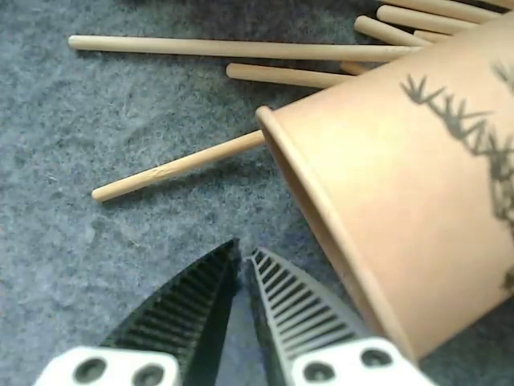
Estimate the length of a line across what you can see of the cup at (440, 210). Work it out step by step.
True size ≈ 5.6 cm
Opposite edges: (385, 65), (481, 316)
Apparent size = √((481 − 385)² + (316 − 65)²) = 269 px
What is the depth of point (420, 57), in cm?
8.0
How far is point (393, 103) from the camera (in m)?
0.07
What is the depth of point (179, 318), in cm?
9.0
